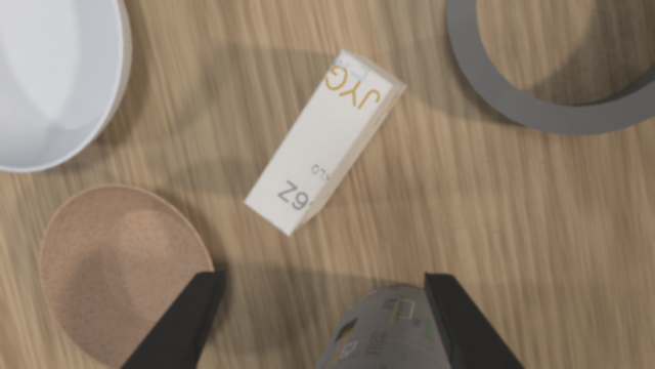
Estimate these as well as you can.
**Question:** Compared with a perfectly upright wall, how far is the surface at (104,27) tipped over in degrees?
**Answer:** 90 deg.

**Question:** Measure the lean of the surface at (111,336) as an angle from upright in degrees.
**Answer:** 35 deg.

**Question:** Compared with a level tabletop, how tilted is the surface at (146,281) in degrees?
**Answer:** 0 deg.

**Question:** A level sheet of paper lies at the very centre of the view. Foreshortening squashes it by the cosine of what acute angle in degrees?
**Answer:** 17 deg.

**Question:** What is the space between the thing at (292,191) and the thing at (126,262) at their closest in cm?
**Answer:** 3.6 cm.

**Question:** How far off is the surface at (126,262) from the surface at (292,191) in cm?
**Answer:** 12.5 cm.

